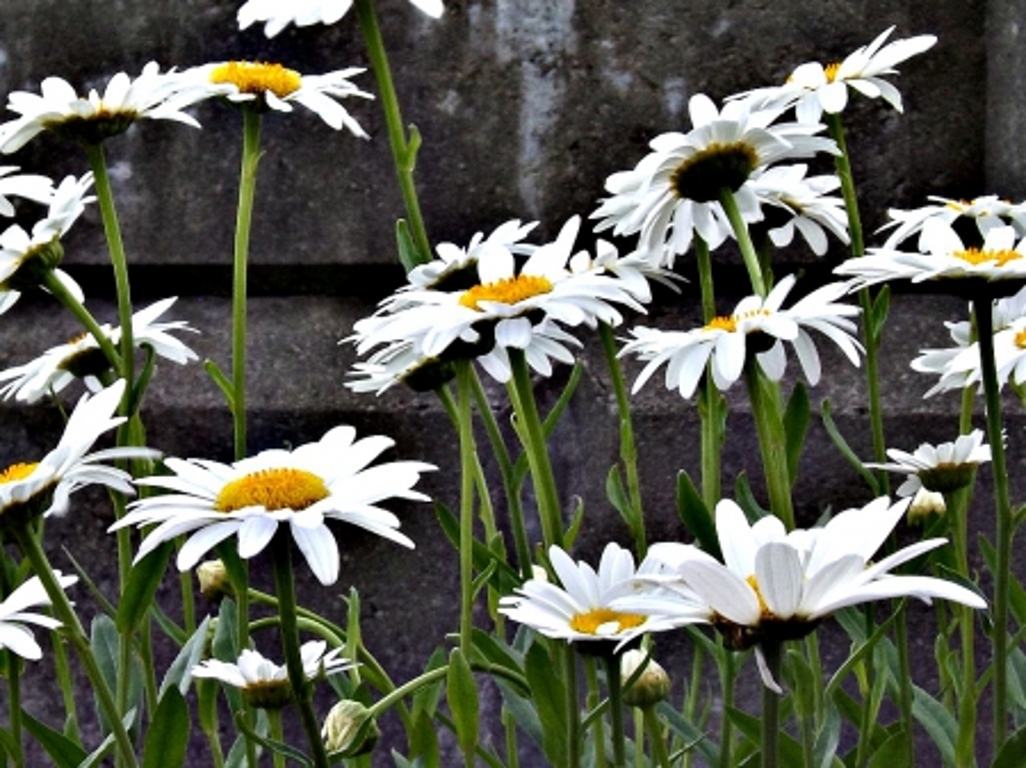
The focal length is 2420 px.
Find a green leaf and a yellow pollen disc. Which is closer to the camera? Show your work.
Green leaf: pixel (796, 427), depth: about 67.0 cm
Yellow pollen disc: pixel (272, 491), depth: about 54.9 cm
Compare the depths: 54.9 < 67.0
Closer to the camera: yellow pollen disc
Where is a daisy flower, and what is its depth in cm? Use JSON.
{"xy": [801, 573], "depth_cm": 49.0}
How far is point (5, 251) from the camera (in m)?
0.68
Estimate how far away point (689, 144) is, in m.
0.65
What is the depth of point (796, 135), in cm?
65.8
